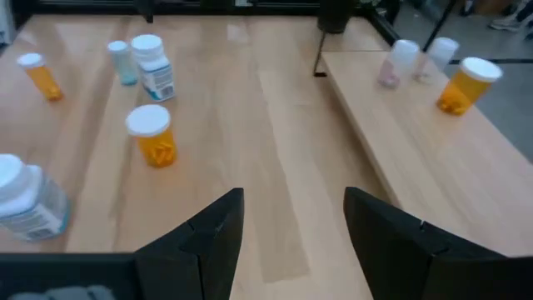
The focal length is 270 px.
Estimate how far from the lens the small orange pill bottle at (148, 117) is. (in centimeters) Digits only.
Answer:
29.1
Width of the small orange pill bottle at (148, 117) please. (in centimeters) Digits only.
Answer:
3.7
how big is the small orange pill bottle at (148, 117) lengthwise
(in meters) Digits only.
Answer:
0.075
